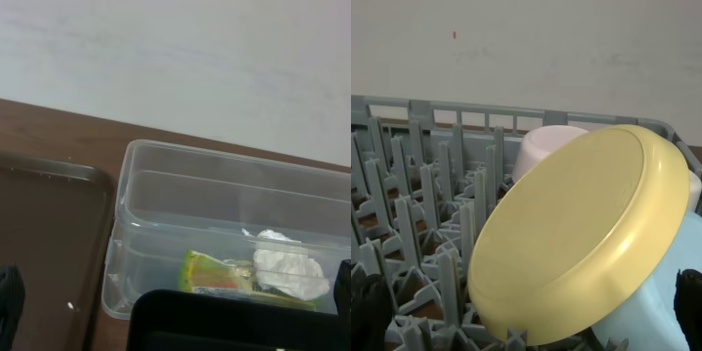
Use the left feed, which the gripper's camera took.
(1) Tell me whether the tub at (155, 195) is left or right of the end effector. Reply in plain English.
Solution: To bring the tool in line with the tub at (155, 195), nudge it left.
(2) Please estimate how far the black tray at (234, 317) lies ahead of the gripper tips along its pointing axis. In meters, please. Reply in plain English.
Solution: The black tray at (234, 317) lies ahead of the gripper tips, along the gripper axis, by 0.105 m.
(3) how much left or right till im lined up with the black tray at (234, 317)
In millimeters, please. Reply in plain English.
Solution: Lining my fingers up with the black tray at (234, 317) takes a sideways move of 47 mm to the right.
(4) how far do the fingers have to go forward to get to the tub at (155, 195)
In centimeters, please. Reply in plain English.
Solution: The approach-axis offset between the TCP and the tub at (155, 195) is 23.3 cm.
